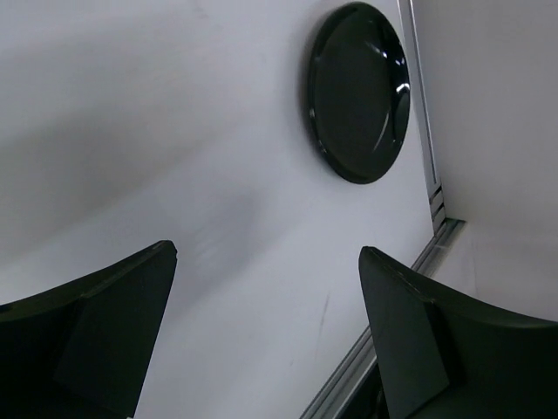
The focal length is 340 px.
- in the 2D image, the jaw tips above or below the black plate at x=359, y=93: Below.
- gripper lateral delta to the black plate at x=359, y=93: 3.1 inches right.
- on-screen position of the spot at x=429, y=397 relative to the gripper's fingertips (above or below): Below.
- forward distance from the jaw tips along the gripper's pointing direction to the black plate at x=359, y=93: 7.9 inches.
